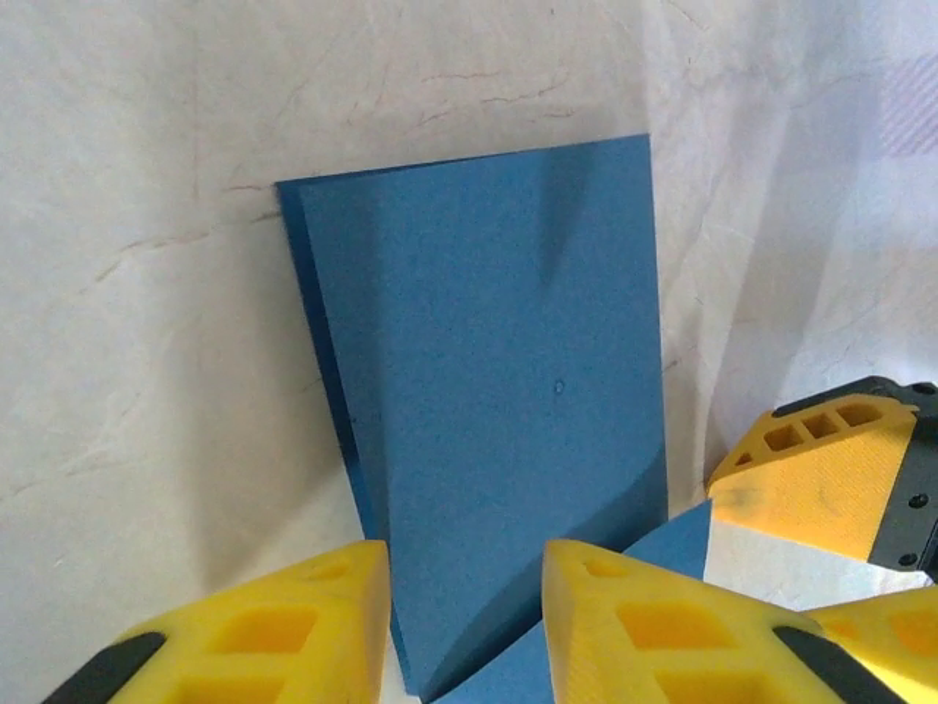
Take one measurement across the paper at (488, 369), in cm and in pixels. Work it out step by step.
True span ≈ 9.6 cm
Endpoints: (461, 159), (523, 634)
Span in the image = √((523 − 461)² + (634 − 159)²) = 479 px
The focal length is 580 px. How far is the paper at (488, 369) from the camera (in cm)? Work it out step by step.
Distance = focal length × true span ÷ span in the image = 580 × 9.6 ÷ 479 = 11.6 cm
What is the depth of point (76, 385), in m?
0.072
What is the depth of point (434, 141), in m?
0.107
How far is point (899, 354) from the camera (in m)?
0.364
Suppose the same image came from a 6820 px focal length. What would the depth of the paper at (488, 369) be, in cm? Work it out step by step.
Distance = focal length × true span ÷ span in the image = 6820 × 9.6 ÷ 479 = 136.7 cm
